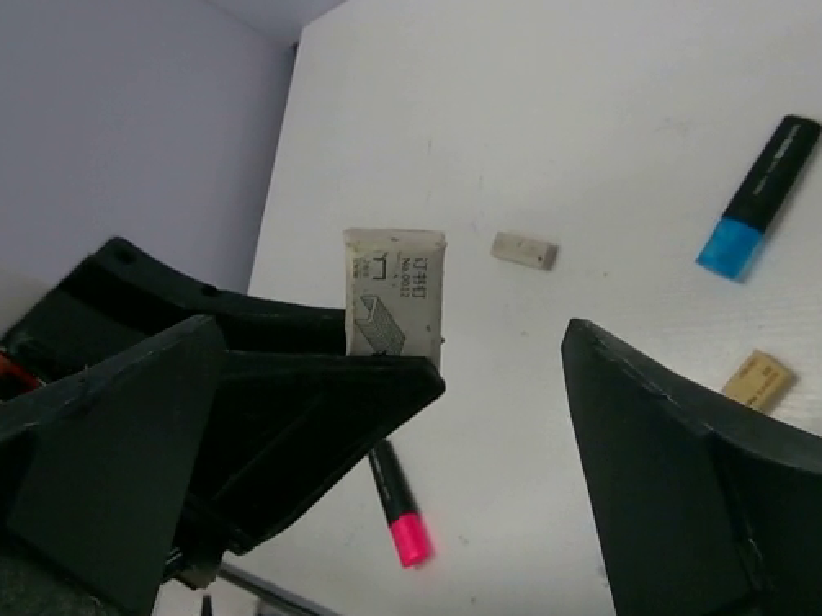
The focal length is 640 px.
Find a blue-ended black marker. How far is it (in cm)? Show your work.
Location: (731, 249)
Opposite edges: (716, 272), (805, 119)
Apparent size = √((805 − 716)² + (272 − 119)²) = 177 px
True size ≈ 10.3 cm
Depth = focal length × true size ÷ apparent size = 640 × 10.3 ÷ 177 = 37.2 cm
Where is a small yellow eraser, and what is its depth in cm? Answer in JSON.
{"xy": [760, 381], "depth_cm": 35.2}
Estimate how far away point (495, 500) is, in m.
0.464
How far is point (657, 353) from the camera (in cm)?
41.0
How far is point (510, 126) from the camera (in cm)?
56.4
